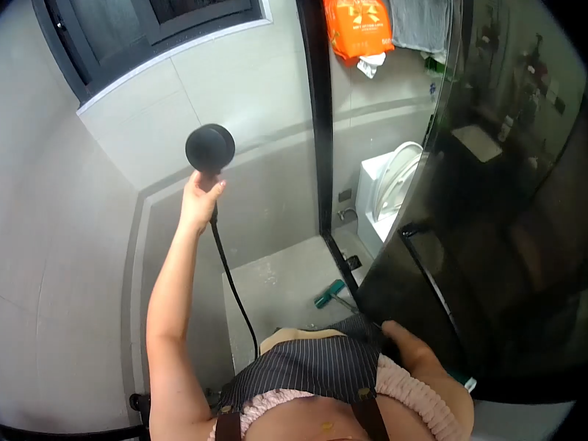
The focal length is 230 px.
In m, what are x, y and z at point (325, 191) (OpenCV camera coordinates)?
(0.178, -0.161, 1.260)

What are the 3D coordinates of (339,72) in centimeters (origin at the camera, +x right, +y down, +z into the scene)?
(18.2, -56.2, 71.3)

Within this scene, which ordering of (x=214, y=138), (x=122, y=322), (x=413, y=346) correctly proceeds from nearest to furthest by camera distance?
(x=214, y=138) → (x=413, y=346) → (x=122, y=322)

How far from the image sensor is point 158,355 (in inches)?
10.44

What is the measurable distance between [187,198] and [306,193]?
2.949 ft

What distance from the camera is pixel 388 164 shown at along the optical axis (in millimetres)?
994

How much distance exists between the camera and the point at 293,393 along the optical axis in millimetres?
247

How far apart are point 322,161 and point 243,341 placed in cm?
121.4

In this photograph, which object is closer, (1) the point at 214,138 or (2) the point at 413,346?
(1) the point at 214,138

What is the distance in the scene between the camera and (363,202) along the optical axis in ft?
4.26

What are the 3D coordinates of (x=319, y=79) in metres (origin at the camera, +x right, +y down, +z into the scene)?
(0.100, -0.510, 0.703)

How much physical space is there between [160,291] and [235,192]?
0.77m

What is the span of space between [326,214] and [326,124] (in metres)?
0.68

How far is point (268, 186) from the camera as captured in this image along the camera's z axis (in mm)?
1099

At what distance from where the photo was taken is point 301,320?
56.30 inches

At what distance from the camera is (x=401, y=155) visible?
0.95 meters

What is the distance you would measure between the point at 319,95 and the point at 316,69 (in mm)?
110

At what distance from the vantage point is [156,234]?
83.4 centimetres

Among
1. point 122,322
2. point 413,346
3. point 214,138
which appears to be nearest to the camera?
point 214,138

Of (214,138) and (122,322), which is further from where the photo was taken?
(122,322)

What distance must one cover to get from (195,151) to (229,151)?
63mm

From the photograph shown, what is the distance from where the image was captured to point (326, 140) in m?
0.96
